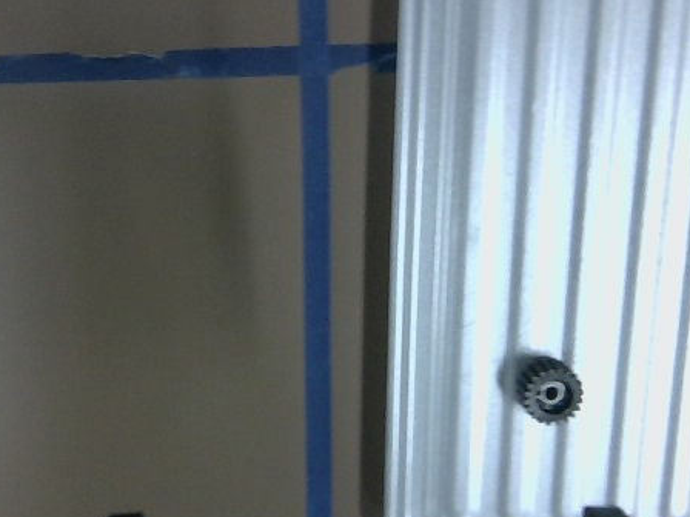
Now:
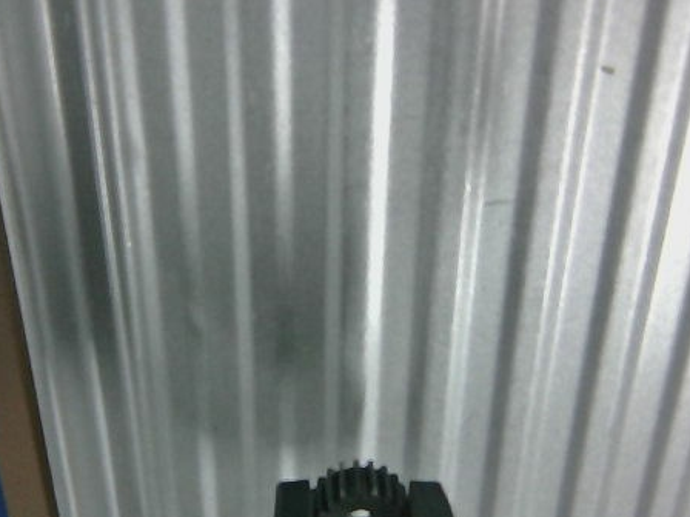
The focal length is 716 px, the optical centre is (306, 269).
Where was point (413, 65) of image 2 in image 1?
[622, 186]
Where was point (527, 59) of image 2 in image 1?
[689, 183]
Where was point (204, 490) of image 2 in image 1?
[471, 468]
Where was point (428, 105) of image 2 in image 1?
[631, 209]
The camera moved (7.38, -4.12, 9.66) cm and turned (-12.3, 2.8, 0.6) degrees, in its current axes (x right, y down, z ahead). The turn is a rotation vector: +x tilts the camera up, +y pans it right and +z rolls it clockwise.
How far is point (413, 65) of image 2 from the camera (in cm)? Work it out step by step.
Match in image 1: (622, 186)
Lens distortion: small
Without the rotation = (622, 186) rotated by (12.3, -2.8, -0.6) degrees = (594, 24)
Parallax in x = 594 - 413 = 181 px
Pixels from centre = 594 - 306 = 288 px
Depth = (focal length * move right - pixels from centre * move ahead) / parallax = (716 * 7.38 - 288 * 9.66) / 181 = (5284.08 - 2782.08) / 181 = 2502 / 181 = 13.8 cm
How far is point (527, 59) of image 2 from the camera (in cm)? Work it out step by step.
Match in image 1: (689, 183)
Lens distortion: small
Without the rotation = (689, 183) rotated by (12.3, -2.8, -0.6) degrees = (661, 21)
Parallax in x = 661 - 527 = 134 px
Pixels from centre = 661 - 306 = 355 px
Depth = (focal length * move right - pixels from centre * move ahead) / parallax = (716 * 7.38 - 355 * 9.66) / 134 = (5284.08 - 3429.3) / 134 = 1854.78 / 134 = 13.8 cm
